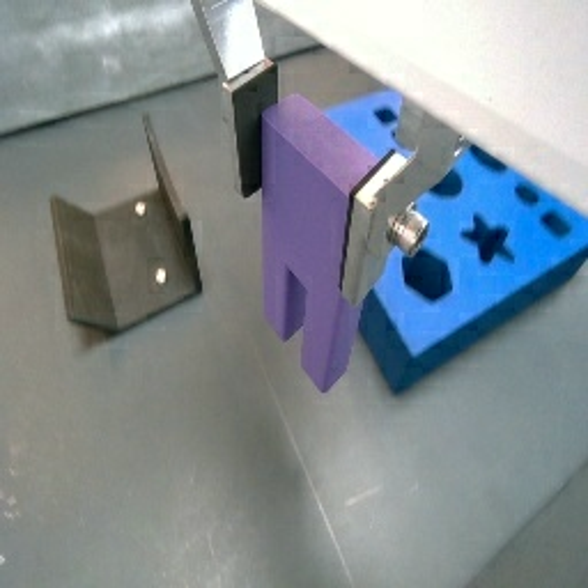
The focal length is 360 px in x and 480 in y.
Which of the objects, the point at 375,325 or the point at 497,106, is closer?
the point at 497,106

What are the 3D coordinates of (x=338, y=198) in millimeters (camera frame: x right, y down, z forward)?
(17, -24, 122)

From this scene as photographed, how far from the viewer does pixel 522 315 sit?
33.7 cm

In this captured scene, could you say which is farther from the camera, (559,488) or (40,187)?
(40,187)

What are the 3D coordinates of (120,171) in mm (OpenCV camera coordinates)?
(-193, -107, 412)

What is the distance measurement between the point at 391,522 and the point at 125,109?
0.47m

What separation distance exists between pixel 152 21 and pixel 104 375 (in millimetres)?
374

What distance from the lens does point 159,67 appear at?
18.99 inches

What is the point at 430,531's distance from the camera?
24.9cm

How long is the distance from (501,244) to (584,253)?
77mm

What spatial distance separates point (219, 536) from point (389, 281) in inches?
7.42

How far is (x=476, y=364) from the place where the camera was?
12.25 inches

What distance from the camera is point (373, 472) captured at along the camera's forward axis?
0.874 feet

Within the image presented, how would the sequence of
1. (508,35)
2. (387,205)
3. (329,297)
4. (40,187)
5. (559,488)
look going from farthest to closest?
(40,187) → (559,488) → (329,297) → (387,205) → (508,35)

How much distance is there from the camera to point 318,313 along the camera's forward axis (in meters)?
0.16

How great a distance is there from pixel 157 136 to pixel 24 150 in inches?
6.14

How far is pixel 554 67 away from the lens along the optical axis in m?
0.05

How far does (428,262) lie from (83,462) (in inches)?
11.77

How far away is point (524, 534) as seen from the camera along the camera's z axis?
24.2cm

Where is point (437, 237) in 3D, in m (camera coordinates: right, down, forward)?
(0.131, -0.037, 0.310)

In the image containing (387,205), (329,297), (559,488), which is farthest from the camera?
(559,488)

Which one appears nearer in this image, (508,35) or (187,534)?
(508,35)

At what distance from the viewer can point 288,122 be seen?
0.451 feet
